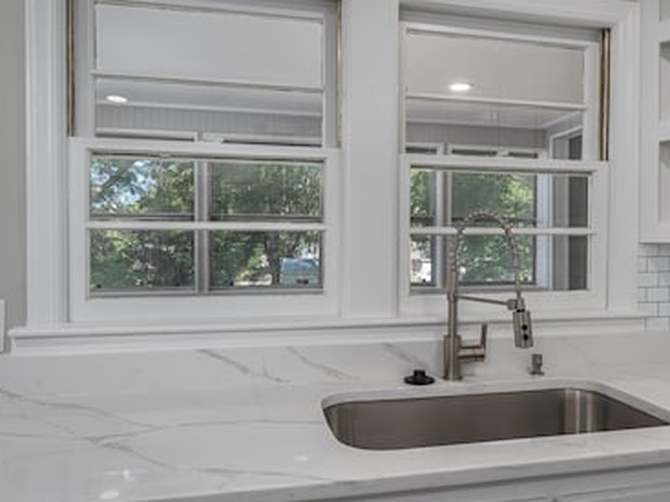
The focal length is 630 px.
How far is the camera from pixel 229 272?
183 cm

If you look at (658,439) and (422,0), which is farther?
(422,0)

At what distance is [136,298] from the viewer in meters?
1.77

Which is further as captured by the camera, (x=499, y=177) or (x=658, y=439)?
(x=499, y=177)

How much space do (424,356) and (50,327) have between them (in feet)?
3.18

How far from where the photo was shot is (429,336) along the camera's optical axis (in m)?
1.82

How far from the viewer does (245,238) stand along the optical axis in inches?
72.5

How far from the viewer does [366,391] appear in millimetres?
1676

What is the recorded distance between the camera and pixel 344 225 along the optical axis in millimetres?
1800

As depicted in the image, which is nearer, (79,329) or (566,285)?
(79,329)

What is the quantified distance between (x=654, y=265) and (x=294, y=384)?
1185 millimetres

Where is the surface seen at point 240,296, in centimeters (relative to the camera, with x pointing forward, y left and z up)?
(182, 26, -13)

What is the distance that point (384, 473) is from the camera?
42.2 inches

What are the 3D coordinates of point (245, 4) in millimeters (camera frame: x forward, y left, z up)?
(1806, 241, 684)

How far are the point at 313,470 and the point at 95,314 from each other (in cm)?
89

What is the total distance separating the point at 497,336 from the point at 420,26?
95cm

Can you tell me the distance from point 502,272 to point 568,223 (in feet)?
0.91

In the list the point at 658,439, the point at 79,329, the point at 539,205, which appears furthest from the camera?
the point at 539,205

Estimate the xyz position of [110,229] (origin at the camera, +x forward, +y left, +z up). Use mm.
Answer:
(1735, 576, 57)

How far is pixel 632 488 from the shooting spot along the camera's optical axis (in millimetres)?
1166

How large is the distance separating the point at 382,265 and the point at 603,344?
29.0 inches

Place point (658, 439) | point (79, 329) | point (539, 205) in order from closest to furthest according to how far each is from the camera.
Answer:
point (658, 439)
point (79, 329)
point (539, 205)

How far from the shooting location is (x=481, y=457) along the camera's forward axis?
1.14 meters
